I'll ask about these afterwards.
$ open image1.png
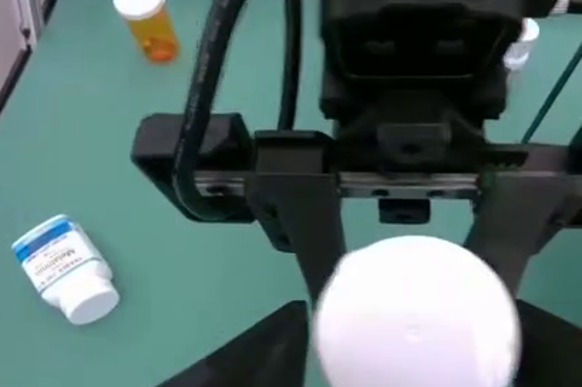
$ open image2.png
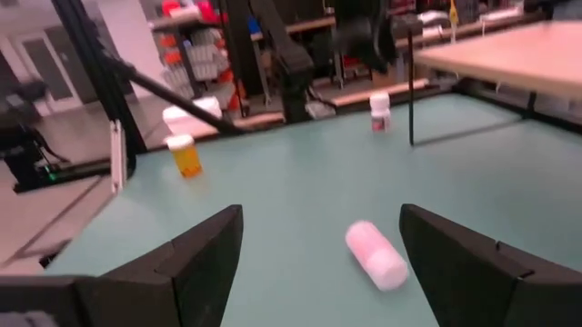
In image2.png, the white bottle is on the right.
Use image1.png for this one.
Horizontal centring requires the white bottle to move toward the right.
